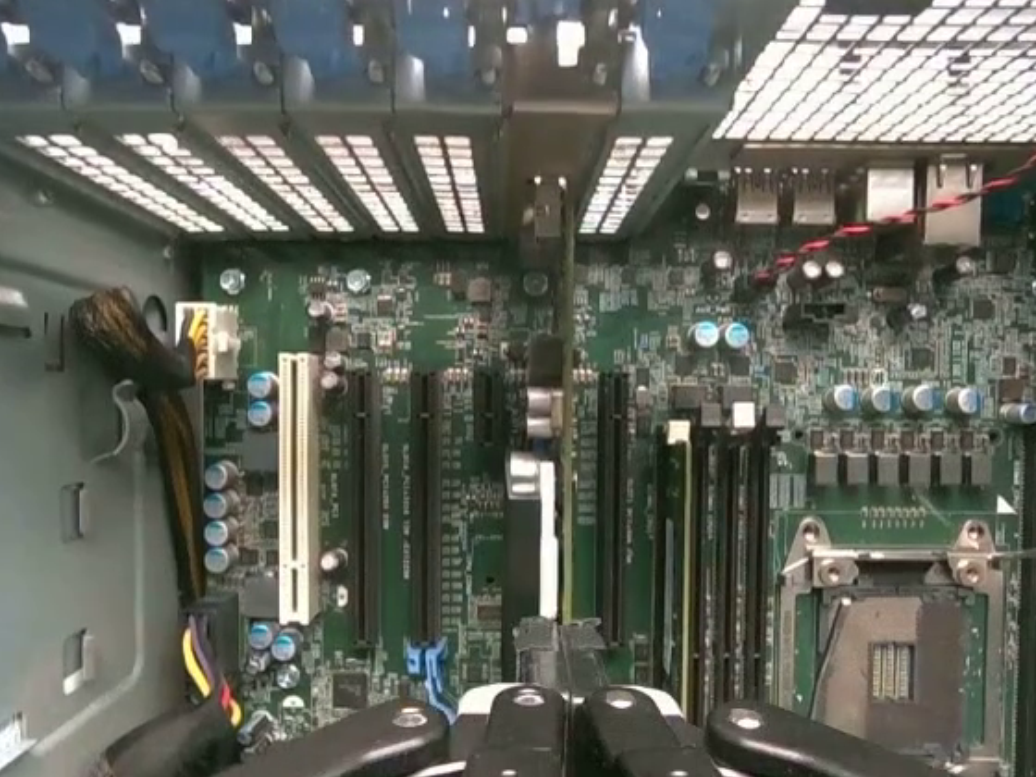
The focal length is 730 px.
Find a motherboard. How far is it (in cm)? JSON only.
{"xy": [796, 437], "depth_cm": 24.2}
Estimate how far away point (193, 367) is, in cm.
19.7
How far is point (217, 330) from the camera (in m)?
0.223
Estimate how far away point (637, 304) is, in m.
0.242
